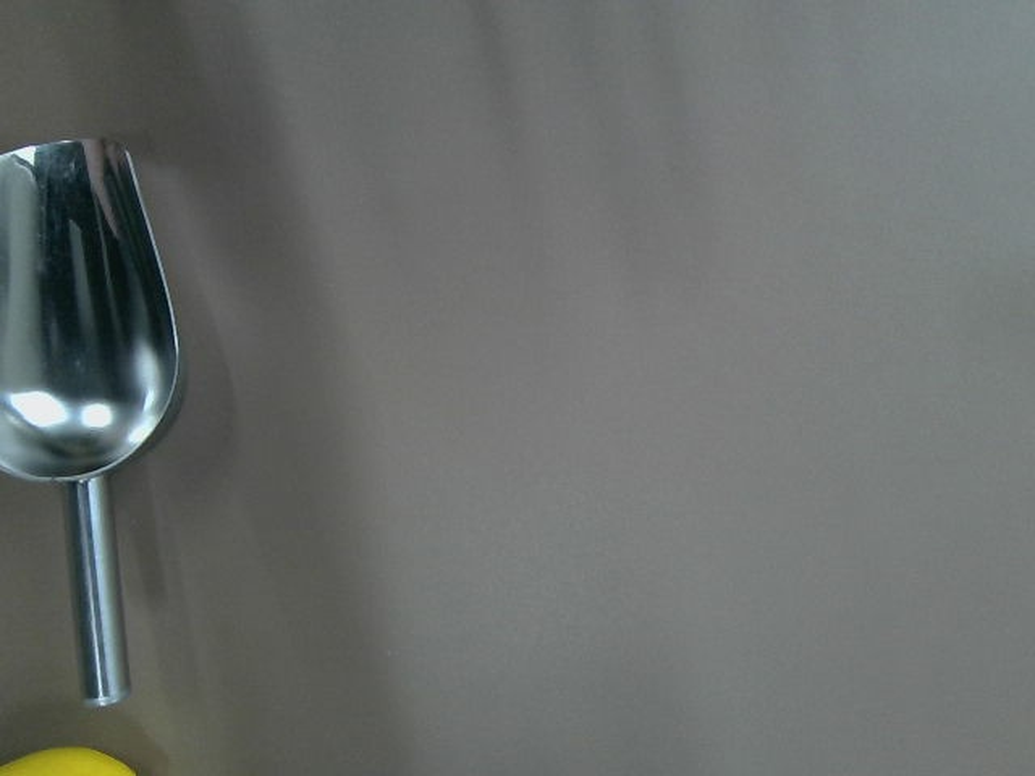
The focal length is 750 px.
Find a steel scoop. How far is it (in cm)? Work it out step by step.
Pixel: (88, 330)
Edges: (89, 139), (89, 704)
Size in pixels = 704 − 139 = 565 px
Real size ≈ 23.9 cm
Depth = focal length × real size ÷ size in pixels = 750 × 23.9 ÷ 565 = 31.7 cm
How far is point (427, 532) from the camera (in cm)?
35.8
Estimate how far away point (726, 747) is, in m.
0.374
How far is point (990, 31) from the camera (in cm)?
33.0
